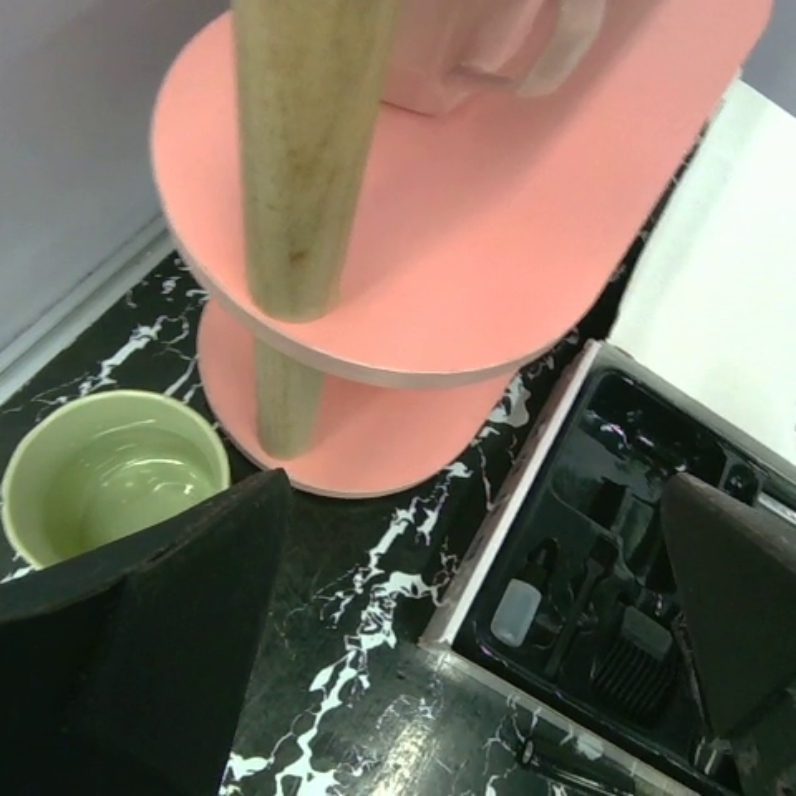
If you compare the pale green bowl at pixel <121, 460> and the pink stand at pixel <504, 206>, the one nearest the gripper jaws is the pink stand.
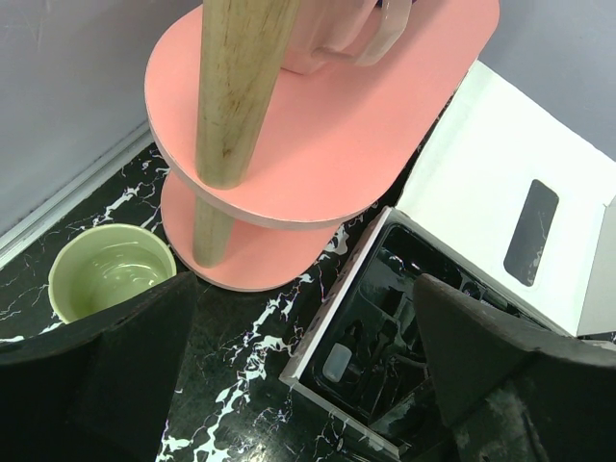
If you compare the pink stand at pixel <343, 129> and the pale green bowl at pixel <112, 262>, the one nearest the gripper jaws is the pink stand.
